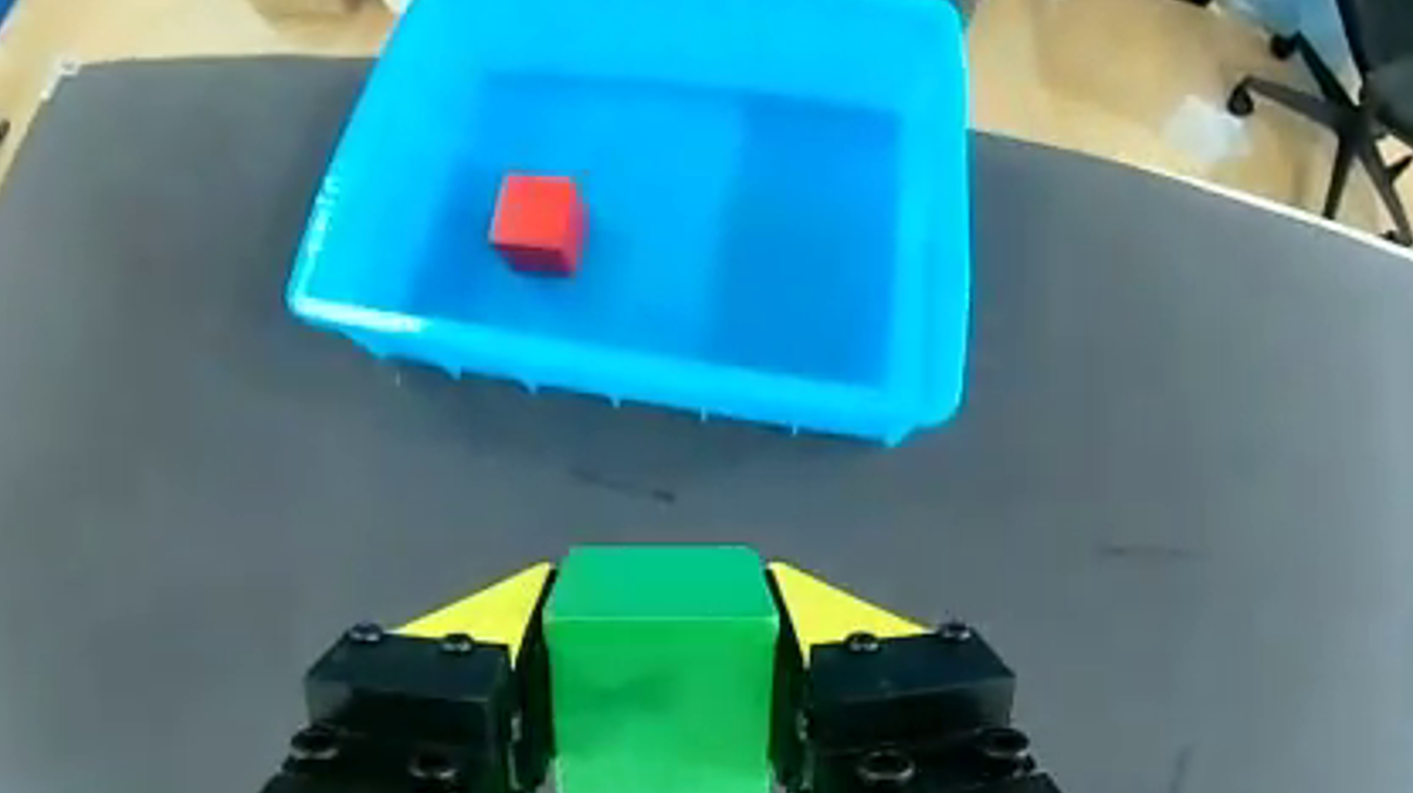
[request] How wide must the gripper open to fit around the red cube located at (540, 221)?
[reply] 1.4in
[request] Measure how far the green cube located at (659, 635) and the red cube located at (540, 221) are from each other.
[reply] 7.9in
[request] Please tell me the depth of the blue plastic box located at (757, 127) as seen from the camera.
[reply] 12.1in
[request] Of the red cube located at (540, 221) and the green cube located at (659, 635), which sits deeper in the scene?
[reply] The red cube
